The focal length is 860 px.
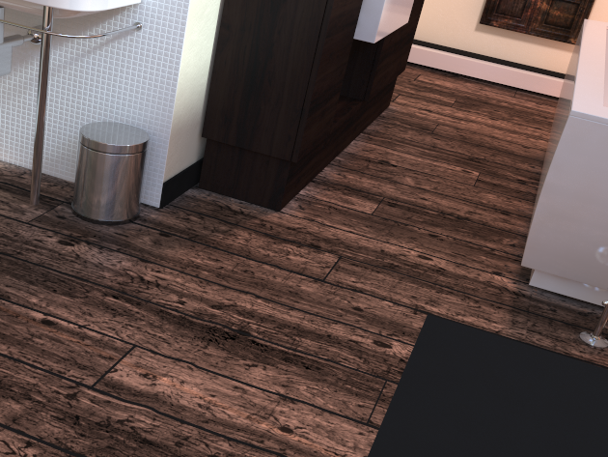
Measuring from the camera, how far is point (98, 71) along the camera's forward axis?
2.76m

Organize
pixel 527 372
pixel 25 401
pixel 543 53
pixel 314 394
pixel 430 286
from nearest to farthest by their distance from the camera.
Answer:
pixel 527 372 → pixel 25 401 → pixel 314 394 → pixel 430 286 → pixel 543 53

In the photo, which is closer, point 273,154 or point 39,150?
point 39,150

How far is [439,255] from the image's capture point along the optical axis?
2960 mm

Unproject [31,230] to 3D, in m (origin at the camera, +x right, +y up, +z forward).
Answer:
(-0.83, -0.01, 2.58)

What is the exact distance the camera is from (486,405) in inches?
29.6

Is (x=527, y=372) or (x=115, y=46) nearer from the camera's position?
(x=527, y=372)

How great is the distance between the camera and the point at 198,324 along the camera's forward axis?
2.27 m

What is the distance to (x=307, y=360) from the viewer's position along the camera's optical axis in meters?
2.21

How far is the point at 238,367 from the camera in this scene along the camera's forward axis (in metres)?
2.13

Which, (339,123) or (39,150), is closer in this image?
(39,150)

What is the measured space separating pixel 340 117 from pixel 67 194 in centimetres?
122

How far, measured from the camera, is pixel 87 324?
2173 mm

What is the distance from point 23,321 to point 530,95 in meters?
4.15

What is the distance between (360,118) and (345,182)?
0.60 m

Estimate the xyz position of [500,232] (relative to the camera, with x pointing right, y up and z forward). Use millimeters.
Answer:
(742, -14, 3257)

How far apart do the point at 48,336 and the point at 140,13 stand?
3.58 ft

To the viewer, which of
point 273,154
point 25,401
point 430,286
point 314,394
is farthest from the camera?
point 273,154

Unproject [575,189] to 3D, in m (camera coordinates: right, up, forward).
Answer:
(0.79, 0.11, 2.50)

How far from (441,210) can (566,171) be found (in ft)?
2.99

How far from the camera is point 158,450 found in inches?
70.9

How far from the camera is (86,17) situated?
2702mm

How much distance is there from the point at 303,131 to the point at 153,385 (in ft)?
3.89
